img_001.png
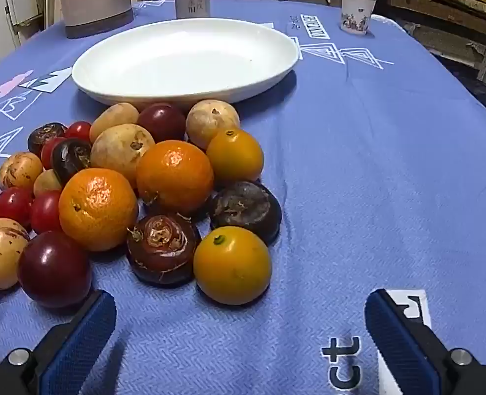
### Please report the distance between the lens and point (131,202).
0.157m

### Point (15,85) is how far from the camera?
0.358m

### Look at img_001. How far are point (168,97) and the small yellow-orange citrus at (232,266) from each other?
0.154m

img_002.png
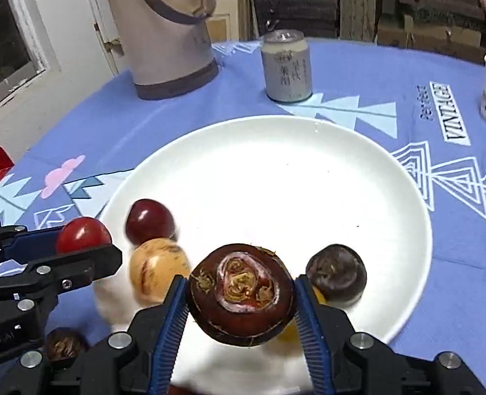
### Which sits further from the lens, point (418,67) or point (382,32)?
point (382,32)

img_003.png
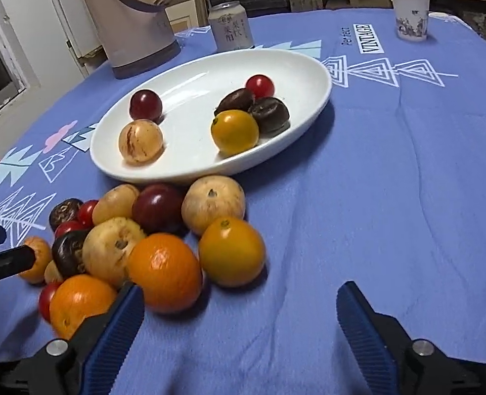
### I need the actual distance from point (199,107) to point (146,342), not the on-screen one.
0.268m

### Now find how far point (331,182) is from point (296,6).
1.395m

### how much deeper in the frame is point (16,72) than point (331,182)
0.924m

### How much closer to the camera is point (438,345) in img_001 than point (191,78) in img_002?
0.410m

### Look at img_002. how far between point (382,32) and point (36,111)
1.591m

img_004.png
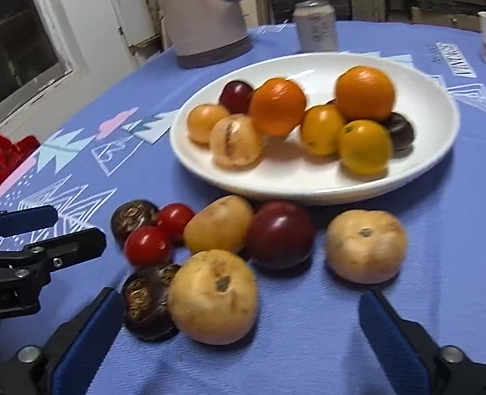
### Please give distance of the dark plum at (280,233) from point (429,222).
0.103m

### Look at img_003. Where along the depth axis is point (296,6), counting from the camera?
1.249m

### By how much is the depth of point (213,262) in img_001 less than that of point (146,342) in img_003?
0.027m

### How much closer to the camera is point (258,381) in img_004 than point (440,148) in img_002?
0.162m

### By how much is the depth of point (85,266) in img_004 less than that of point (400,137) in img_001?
0.046m

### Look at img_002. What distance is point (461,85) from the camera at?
0.387m

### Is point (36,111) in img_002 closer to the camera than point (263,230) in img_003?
no

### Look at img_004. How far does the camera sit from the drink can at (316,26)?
0.401m

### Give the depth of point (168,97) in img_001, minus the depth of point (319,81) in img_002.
-0.210m

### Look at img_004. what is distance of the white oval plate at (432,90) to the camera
0.237m

